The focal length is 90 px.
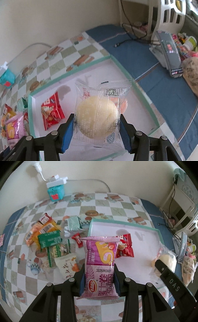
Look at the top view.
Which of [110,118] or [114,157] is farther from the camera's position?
[114,157]

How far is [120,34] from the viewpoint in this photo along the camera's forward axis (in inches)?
15.10

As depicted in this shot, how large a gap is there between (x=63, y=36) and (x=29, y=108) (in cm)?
38.5

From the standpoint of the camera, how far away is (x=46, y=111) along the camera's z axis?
0.17 metres

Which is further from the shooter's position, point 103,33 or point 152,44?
point 103,33

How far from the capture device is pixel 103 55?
0.31m

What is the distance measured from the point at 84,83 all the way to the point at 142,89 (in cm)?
16.0

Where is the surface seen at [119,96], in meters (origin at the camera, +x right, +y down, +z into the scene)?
(0.025, 0.019, 0.110)

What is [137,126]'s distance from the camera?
168mm

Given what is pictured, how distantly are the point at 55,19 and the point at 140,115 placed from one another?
50.7 centimetres

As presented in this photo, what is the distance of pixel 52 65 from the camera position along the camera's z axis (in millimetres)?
328

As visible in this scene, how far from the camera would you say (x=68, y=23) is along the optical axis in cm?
38.2

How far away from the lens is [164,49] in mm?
222

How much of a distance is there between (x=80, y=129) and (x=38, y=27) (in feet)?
1.53

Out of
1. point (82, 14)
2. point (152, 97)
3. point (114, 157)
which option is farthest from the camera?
point (82, 14)

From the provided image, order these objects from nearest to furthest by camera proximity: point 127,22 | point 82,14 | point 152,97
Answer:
point 152,97 < point 82,14 < point 127,22

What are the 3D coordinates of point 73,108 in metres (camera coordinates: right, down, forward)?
(-0.064, 0.070, 0.214)

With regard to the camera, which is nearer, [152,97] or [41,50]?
[152,97]

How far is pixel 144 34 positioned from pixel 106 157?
496 millimetres

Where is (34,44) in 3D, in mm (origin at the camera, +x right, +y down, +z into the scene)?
(-323, -195, 352)

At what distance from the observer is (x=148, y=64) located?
0.868ft

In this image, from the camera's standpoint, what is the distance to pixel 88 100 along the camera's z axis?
0.11m

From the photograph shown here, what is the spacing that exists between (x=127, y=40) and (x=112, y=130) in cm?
36.4
